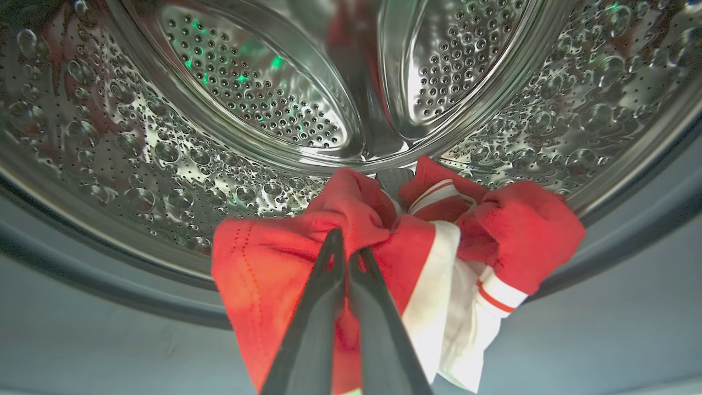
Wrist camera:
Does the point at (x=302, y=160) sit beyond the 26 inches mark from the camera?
No.
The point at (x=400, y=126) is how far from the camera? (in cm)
38.3 centimetres.
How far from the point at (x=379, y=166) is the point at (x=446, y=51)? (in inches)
6.8 inches.
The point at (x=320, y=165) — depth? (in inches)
17.0 inches.
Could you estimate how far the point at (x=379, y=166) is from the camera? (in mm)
414 millimetres.
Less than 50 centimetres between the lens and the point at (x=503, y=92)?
Yes.
